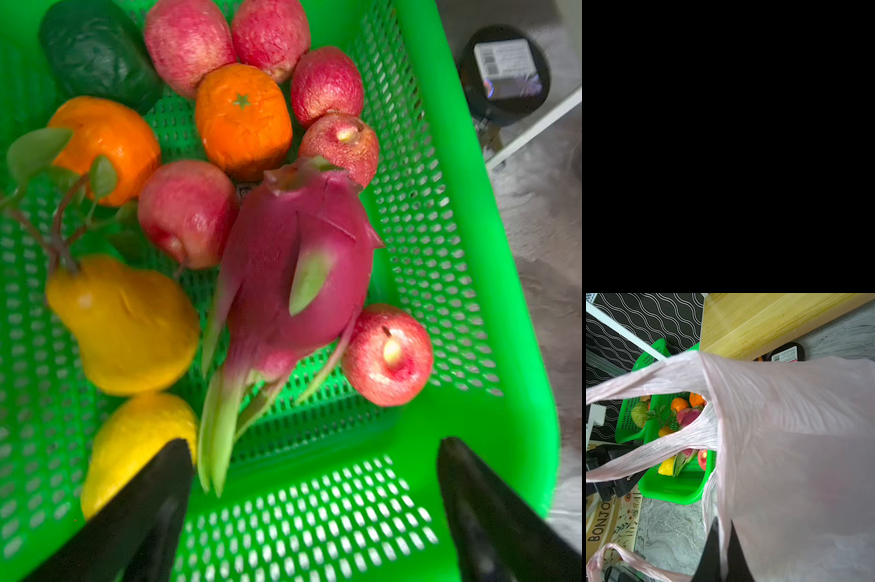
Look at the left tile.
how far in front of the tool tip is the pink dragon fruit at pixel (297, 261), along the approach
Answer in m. ~0.083 m.
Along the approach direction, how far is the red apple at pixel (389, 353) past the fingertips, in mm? ~90 mm.
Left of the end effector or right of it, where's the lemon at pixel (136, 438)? Left.
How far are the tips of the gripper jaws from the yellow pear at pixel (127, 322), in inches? ~4.7 in.
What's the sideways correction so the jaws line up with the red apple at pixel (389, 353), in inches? Right by 1.8 in.
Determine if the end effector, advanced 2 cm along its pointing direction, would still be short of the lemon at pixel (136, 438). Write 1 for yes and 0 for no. 1
